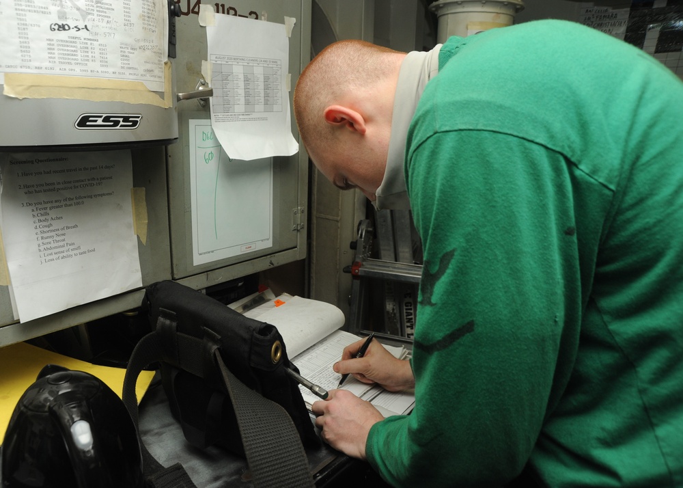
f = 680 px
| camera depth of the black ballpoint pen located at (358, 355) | 128.2 centimeters. |
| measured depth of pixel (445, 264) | 81.4 centimeters. |
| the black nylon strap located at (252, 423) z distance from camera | 95.5 centimeters. |
